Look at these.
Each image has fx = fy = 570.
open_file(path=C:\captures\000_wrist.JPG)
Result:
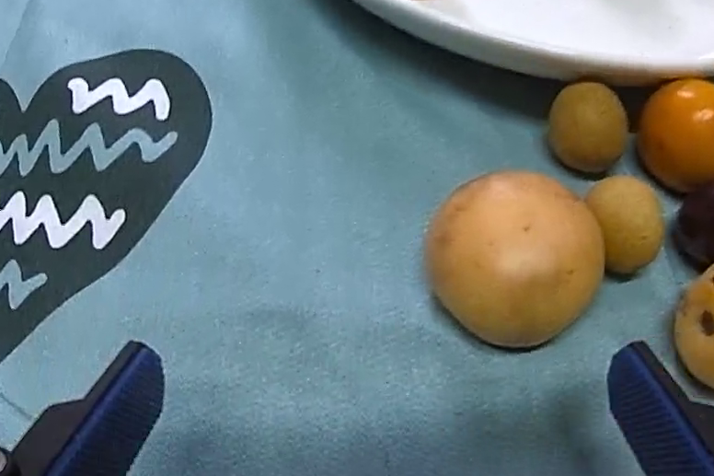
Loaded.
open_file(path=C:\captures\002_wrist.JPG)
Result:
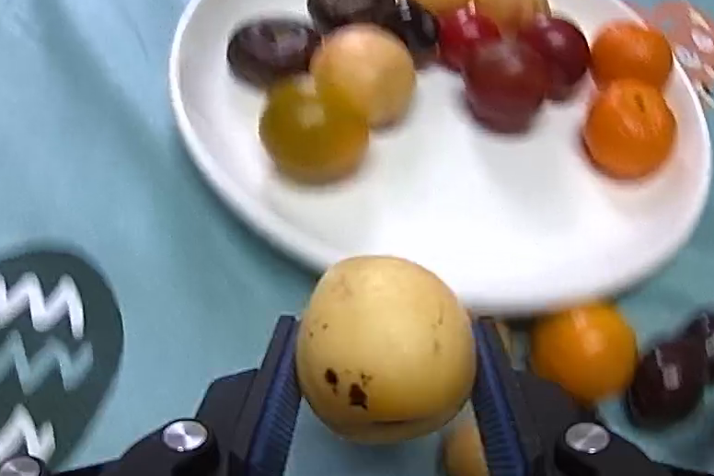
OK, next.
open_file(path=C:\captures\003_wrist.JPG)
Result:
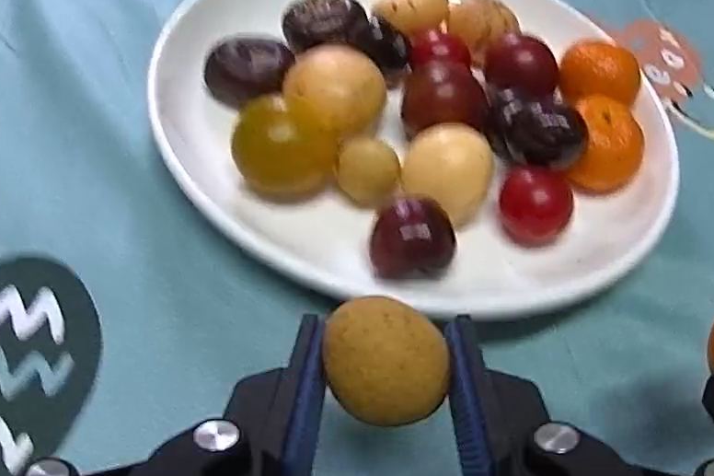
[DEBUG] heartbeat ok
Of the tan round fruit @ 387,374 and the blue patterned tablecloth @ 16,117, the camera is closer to the tan round fruit.
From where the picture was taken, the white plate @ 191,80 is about 0.25 m away.
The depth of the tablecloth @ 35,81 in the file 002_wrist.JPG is 0.25 m.
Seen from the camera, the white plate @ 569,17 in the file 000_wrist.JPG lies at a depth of 0.21 m.
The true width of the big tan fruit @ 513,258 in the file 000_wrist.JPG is 0.04 m.
